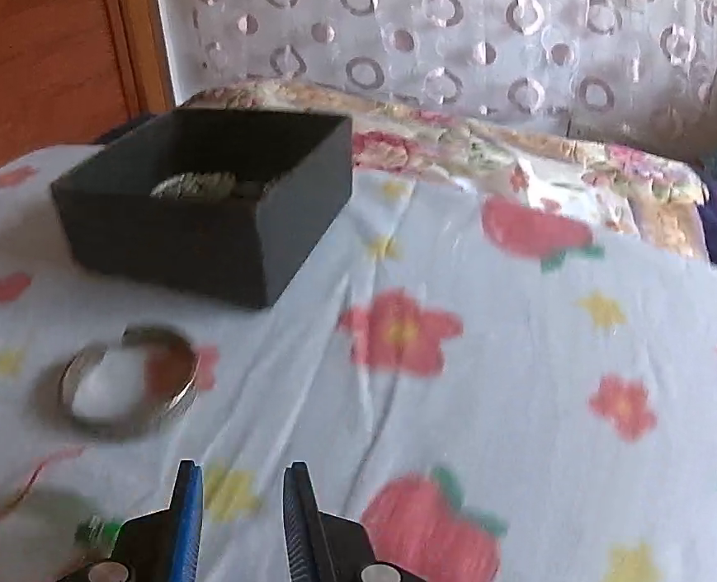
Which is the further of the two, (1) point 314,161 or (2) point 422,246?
(2) point 422,246

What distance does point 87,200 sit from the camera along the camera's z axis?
224mm

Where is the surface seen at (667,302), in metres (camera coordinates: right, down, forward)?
(0.185, 0.001, 0.261)

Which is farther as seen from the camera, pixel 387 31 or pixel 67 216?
pixel 387 31

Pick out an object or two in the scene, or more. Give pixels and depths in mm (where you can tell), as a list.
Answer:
- green bead (98, 534): 141 mm
- bangle (120, 383)
- box (203, 210): 208 mm

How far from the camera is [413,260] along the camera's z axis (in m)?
0.275

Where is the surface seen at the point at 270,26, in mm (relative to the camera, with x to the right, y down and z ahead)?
(-311, -1130, 1934)

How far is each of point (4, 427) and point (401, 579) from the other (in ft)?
0.607

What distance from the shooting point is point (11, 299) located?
241 mm

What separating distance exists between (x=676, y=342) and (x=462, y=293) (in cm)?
12.4

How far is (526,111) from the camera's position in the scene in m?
1.884

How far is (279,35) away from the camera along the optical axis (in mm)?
1949

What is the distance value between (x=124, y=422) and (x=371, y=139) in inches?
41.54

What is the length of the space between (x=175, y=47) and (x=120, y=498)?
7.814 feet

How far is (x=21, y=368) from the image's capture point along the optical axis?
0.200 metres

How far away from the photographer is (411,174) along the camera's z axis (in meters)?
0.999

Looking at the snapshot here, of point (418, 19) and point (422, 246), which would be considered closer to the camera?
point (422, 246)

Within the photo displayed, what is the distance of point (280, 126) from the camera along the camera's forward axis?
30.7cm
